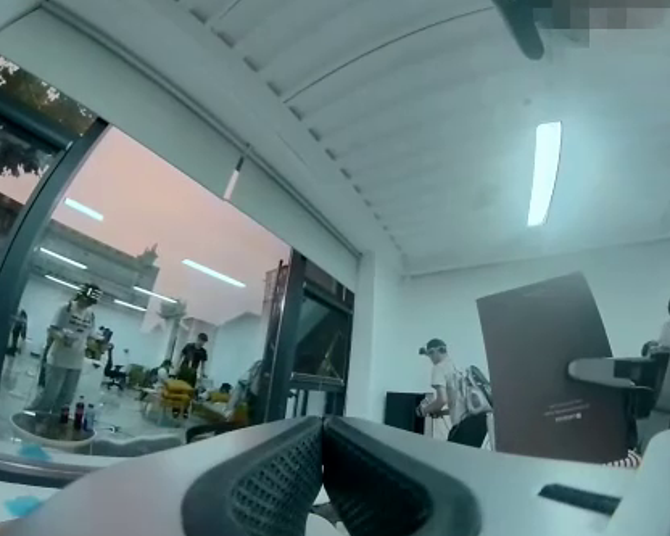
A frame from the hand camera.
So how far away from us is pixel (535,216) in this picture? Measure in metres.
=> 1.967 metres
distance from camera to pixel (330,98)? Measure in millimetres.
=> 1696 millimetres
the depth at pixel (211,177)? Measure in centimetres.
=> 145.7 centimetres
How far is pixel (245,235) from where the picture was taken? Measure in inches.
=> 73.1 inches
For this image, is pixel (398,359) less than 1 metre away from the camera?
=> no
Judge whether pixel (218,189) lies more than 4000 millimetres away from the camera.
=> no
